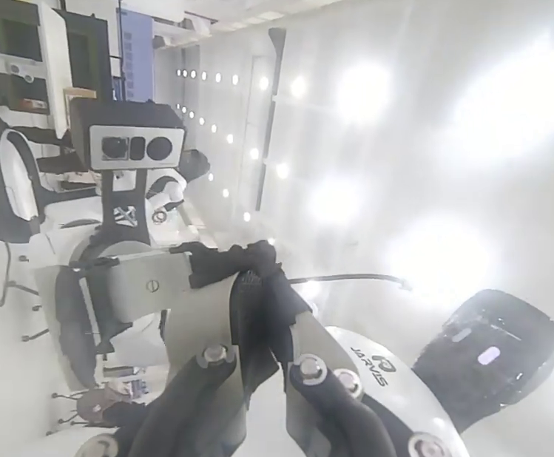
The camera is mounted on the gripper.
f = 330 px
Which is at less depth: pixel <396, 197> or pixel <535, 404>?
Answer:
It's pixel <535, 404>.
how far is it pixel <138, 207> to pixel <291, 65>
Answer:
My estimate is 6.41 m.
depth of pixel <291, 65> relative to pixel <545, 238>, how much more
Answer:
Roughly 3.02 m.
